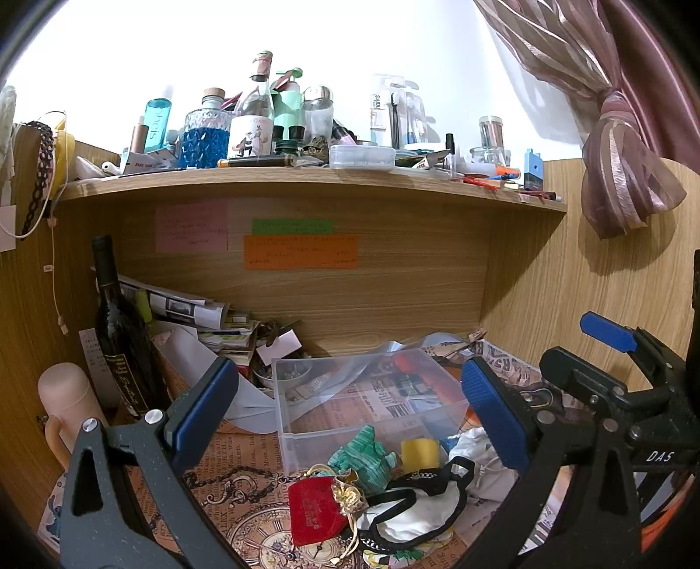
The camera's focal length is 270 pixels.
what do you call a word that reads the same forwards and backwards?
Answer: It's called a palindrome.
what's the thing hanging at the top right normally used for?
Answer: It's a curtain, normally used to cover a window for privacy or to block light.
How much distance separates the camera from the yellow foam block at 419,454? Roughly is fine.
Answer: 246 mm
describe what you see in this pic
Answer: A cluttered wooden desk nook with a shelf of bottles above, and a clear plastic container, small cloth items and a dark bottle below, seen past gripper jaws with blue pads.
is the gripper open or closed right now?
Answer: Open, holding nothing
